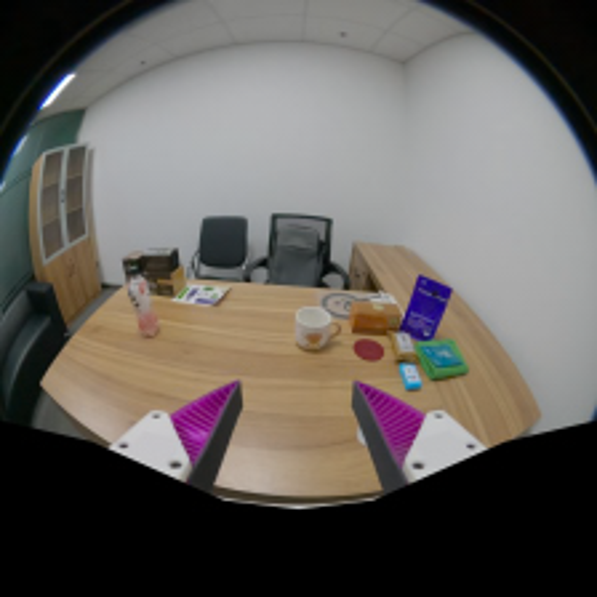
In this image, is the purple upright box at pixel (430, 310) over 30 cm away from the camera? Yes
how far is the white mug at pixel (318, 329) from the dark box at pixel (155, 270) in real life ~61.5 cm
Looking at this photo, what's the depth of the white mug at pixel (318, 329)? ~56.5 cm
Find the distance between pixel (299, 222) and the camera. ~155.3 cm
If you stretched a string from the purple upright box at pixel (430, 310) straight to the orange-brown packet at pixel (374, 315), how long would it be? ~18.3 cm
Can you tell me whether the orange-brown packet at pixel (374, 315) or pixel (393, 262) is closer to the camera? The orange-brown packet at pixel (374, 315)
